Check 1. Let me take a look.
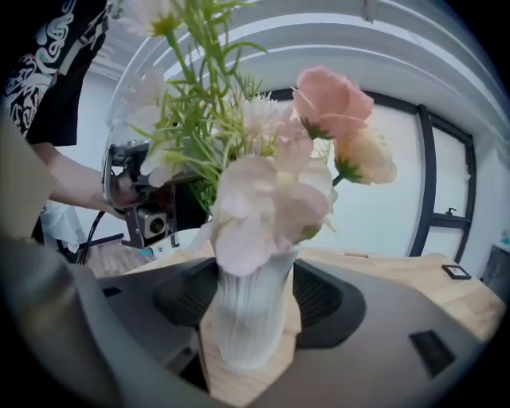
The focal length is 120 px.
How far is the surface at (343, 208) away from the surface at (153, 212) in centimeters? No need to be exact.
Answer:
99cm.
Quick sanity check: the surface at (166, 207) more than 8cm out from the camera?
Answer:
Yes.
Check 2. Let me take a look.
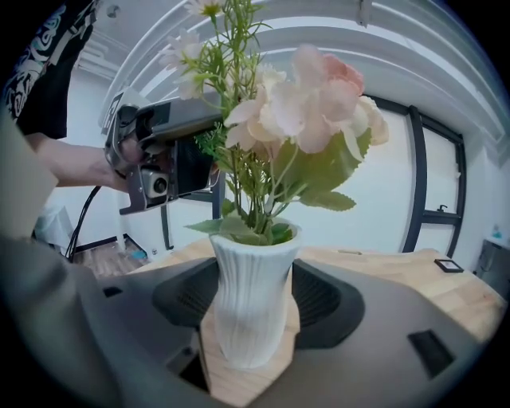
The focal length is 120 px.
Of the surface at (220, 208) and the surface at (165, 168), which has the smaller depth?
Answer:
The surface at (165, 168).
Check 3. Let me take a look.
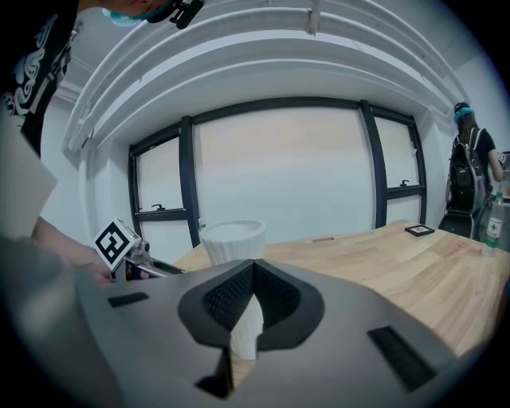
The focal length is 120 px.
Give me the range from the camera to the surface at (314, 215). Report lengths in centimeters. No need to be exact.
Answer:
95cm.
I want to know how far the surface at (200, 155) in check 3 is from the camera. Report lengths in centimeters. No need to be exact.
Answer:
101cm.
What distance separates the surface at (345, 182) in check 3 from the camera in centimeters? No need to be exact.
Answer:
89cm.
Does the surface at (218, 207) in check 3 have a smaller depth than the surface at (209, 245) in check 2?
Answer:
No.
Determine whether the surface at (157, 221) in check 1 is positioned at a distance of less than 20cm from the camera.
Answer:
Yes.
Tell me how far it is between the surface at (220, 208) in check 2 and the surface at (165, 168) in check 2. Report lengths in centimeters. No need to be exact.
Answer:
93cm.
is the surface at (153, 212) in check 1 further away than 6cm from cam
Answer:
Yes.
